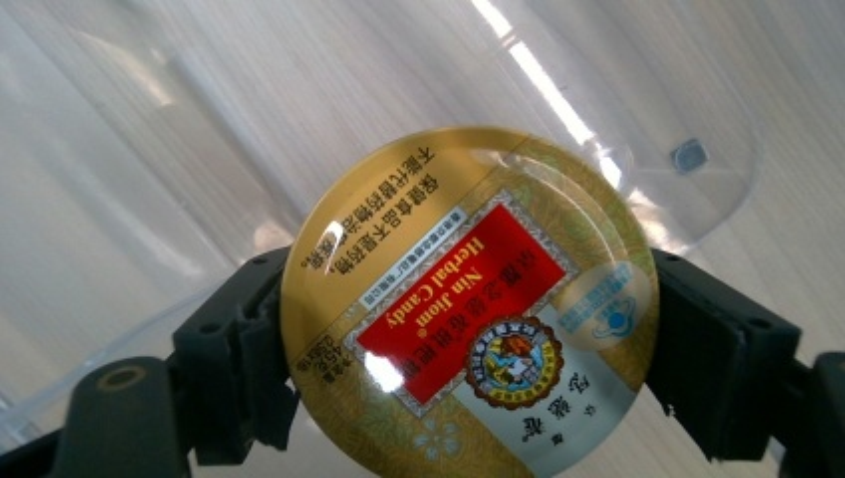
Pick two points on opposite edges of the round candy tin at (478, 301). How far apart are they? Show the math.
Physical size ≈ 6.3 cm
Edges: (281, 301), (656, 301)
Size in the image = 656 − 281 = 375 px
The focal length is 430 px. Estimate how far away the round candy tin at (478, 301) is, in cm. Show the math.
Depth = focal length × physical size / size in the image = 430 × 6.3 / 375 = 7.2 cm
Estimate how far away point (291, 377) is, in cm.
7.3
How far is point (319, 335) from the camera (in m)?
0.07
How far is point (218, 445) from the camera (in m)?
0.07
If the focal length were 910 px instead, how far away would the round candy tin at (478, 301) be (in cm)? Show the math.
Depth = focal length × physical size / size in the image = 910 × 6.3 / 375 = 15.3 cm
